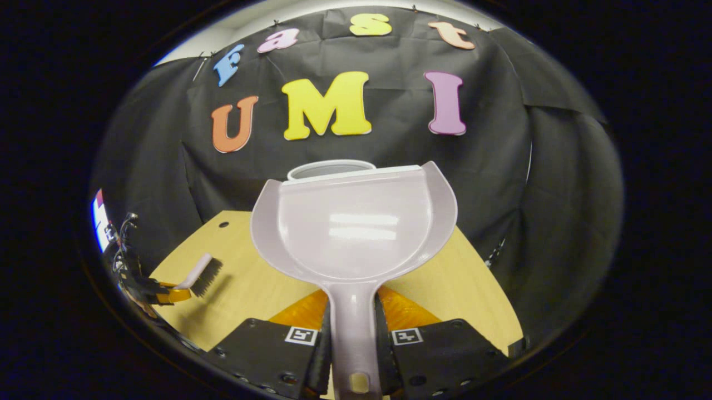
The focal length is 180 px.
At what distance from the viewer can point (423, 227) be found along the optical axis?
17.5 cm

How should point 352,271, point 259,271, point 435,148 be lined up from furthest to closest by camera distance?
point 435,148 > point 259,271 > point 352,271

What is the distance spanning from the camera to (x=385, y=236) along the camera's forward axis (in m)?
0.179

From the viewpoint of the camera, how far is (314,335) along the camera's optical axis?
0.066 m

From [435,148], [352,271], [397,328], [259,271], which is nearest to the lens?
[397,328]

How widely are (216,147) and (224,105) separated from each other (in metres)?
0.244

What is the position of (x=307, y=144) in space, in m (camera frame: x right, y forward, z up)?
(-0.186, 0.623, 0.258)

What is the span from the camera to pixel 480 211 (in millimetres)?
665

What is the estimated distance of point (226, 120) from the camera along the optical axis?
572 mm

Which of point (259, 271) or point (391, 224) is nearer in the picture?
point (391, 224)

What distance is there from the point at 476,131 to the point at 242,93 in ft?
3.316

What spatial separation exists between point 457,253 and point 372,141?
19.72 inches

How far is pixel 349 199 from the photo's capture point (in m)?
0.205

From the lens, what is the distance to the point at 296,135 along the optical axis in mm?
610

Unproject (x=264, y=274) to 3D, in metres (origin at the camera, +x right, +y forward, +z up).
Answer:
(-0.236, 0.378, -0.204)

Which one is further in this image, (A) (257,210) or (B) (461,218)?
(B) (461,218)

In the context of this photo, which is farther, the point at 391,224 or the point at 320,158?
the point at 320,158

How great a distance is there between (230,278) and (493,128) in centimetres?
106.5

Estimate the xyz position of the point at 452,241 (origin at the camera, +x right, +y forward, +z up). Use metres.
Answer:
(0.294, 0.484, -0.132)

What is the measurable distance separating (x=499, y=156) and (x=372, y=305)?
0.791 metres

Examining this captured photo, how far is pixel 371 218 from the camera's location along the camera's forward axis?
0.192 meters

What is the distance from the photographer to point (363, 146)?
614 millimetres

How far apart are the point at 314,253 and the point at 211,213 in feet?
3.383
